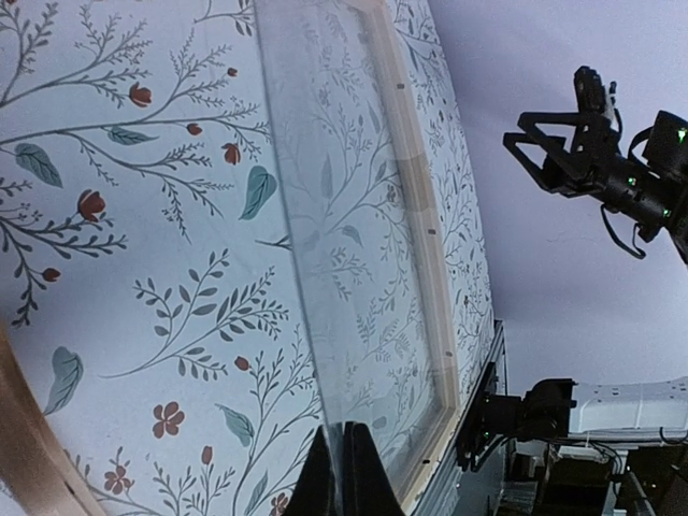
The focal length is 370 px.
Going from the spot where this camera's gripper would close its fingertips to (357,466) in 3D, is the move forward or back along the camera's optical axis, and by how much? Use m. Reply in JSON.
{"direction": "back", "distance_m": 0.024}

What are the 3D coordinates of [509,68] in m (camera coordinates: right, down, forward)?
(0.274, -0.300, 0.501)

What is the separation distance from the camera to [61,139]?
0.345 ft

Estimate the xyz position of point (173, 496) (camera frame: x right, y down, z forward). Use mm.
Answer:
(-75, 110, 129)

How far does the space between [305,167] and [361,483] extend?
0.611 ft

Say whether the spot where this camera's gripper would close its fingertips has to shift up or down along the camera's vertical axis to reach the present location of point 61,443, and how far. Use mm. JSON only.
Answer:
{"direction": "down", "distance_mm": 18}

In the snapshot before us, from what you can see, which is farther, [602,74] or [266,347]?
[602,74]

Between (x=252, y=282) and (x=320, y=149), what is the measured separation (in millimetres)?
102

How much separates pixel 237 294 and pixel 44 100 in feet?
0.40

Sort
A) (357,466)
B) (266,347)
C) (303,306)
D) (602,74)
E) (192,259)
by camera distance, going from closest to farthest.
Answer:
(357,466) → (192,259) → (266,347) → (303,306) → (602,74)

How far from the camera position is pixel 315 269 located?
0.725ft

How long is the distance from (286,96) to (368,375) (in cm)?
20.2

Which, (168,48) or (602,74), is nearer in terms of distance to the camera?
(168,48)

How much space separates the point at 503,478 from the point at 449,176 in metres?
0.80

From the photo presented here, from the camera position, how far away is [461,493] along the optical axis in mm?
459

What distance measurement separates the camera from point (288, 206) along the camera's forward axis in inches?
8.11

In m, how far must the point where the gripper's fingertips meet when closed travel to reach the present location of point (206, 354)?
0.09

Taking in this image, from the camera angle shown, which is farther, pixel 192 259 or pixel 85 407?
pixel 192 259

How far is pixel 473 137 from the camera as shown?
571 mm

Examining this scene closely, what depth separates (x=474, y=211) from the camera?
21.26 inches

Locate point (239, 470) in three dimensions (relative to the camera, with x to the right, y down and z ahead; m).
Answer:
(-0.052, 0.111, 0.160)

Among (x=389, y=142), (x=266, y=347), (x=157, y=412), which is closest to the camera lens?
(x=157, y=412)

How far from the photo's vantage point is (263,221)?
7.51 inches

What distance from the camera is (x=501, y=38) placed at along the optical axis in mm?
489

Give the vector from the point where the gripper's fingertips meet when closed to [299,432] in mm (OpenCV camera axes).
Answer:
(-25, 55, 106)

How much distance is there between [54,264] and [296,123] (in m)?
0.16

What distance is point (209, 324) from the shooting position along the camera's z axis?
6.21 inches
